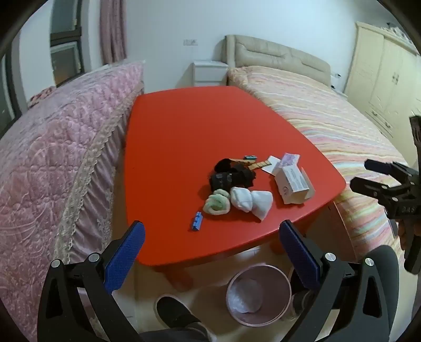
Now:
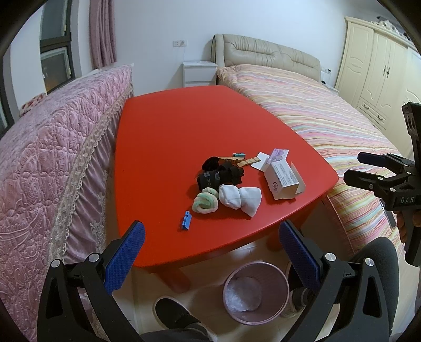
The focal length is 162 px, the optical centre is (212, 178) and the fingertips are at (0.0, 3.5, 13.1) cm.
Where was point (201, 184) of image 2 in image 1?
[213, 186]
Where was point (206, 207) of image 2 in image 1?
[218, 209]
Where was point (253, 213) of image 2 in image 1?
[263, 216]
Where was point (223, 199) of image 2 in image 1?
[235, 202]
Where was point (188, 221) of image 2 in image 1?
[199, 222]
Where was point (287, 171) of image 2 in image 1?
[298, 176]
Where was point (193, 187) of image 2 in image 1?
[205, 188]
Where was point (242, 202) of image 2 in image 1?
[253, 206]
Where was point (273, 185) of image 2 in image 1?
[284, 189]
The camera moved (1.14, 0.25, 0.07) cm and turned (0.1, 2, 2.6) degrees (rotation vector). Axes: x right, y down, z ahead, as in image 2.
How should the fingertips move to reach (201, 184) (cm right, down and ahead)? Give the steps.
Match in image 1: (213, 186)
Lens distortion: small
With the camera's turn undone = (213, 186) rotated by (-0.1, -2, -2.6) degrees = (208, 186)
Disparity in x = 208 − 201 = 7 px, too small to triangulate
Estimated depth ≈ 26.5 cm
Right of the camera = (x − centre x) × depth / focal length = (201 − 212) × 26.5 / 162 = -1.8 cm
Down from the camera = (y − centre y) × depth / focal length = (184 − 178) × 26.5 / 162 = 1.0 cm
From the fingertips = (right, down, depth) − fingertips = (-1.8, 1.0, 26.5) − (0.0, 3.5, 13.1) = (-1.8, -2.5, 13.4) cm
Between the fingers? no
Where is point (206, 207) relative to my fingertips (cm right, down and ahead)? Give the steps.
Match in image 1: (218, 209)
Lens distortion: small
With the camera's turn undone = (218, 209) rotated by (-0.1, -2, -2.6) degrees = (214, 209)
Disparity in x = 214 − 206 = 8 px, too small to triangulate
Estimated depth ≈ 24.7 cm
Right of the camera ≈ -0.9 cm
Down from the camera ≈ 4.6 cm
From the fingertips = (right, down, depth) − fingertips = (-0.9, 4.6, 24.7) − (0.0, 3.5, 13.1) = (-0.9, 1.1, 11.6) cm
Between the fingers? no
